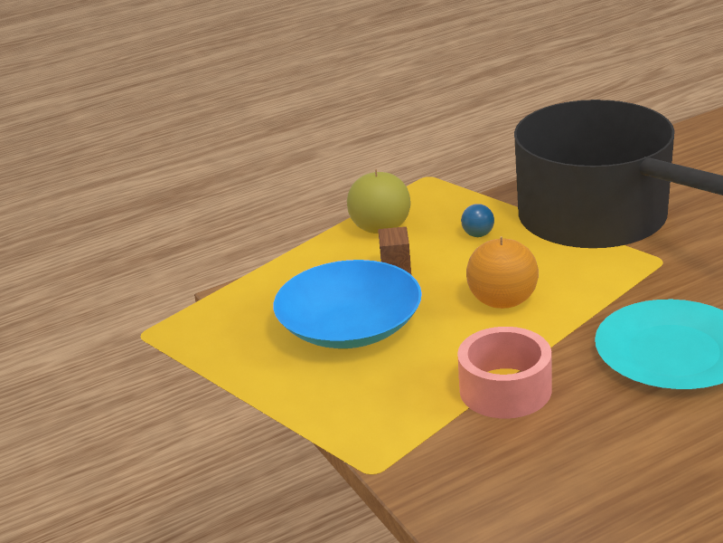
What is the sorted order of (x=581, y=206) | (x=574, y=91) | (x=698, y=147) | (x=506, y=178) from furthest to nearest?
(x=574, y=91) → (x=506, y=178) → (x=698, y=147) → (x=581, y=206)

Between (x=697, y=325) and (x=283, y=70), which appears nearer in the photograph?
(x=697, y=325)

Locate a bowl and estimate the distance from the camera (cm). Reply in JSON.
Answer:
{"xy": [347, 303], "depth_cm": 142.6}

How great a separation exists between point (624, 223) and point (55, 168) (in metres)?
2.177

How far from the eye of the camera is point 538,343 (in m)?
1.247

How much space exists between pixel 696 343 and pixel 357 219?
0.467 metres

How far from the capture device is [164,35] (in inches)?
163.78

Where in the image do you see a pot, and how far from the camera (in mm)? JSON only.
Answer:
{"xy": [598, 191], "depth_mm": 1450}

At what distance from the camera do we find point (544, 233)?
1.517m

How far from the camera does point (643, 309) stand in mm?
1349

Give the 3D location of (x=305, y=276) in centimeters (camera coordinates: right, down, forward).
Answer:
(-6.8, 0.6, 142.8)

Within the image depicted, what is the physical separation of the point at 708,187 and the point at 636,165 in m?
0.115

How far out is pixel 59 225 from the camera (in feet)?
9.868

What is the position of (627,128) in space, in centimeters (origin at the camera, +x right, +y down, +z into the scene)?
(35.6, -19.0, 159.7)

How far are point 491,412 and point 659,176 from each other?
1.278 ft

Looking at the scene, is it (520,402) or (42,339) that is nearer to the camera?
(520,402)

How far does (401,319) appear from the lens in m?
1.367

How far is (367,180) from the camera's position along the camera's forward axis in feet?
5.055

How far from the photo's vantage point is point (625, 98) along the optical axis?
3.376 m
